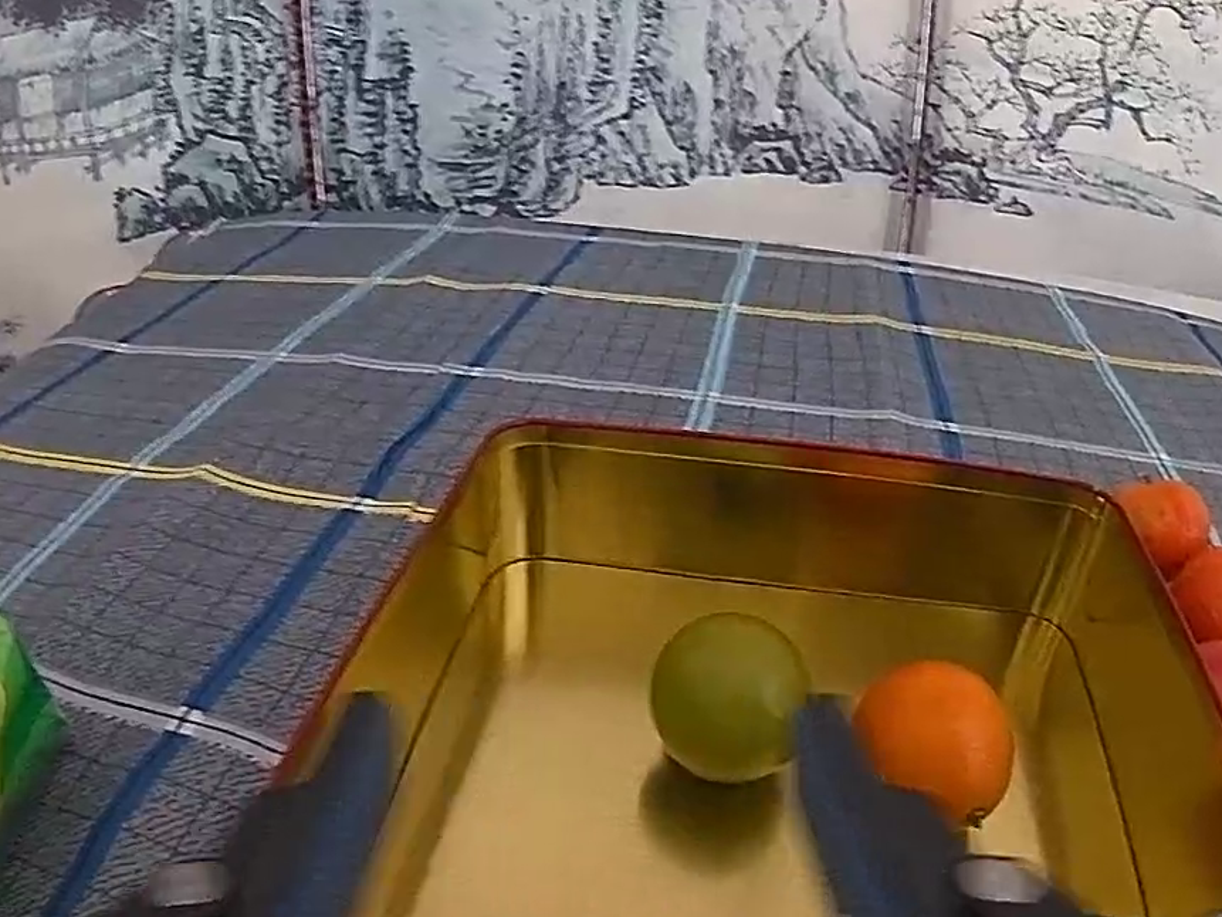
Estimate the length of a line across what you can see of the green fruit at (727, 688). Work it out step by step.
Physical size ≈ 3.7 cm
Endpoints: (702, 778), (749, 616)
Apparent size = sqrt((749 - 702)^2 + (778 - 616)^2) = 169 px
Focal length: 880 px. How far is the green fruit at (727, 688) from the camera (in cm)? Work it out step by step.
Depth = focal length * physical size / apparent size = 880 * 3.7 / 169 = 19.3 cm
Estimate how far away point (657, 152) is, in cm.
65.1
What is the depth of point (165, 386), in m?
0.368
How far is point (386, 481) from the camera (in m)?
0.300
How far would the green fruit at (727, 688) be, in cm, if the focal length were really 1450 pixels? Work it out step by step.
Depth = focal length * physical size / apparent size = 1450 * 3.7 / 169 = 31.7 cm
